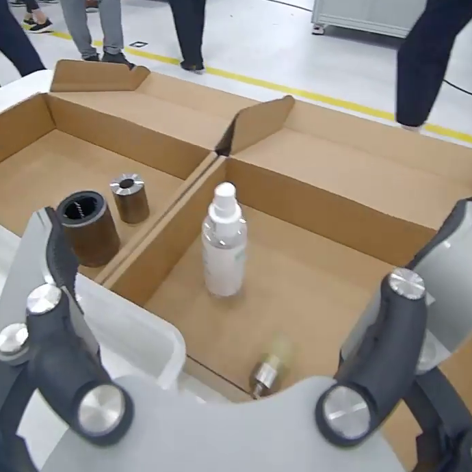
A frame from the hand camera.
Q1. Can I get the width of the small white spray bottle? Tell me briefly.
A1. Close to 3.8 centimeters.

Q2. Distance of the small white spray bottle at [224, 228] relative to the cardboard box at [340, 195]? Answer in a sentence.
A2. The distance is about 15.2 centimeters.

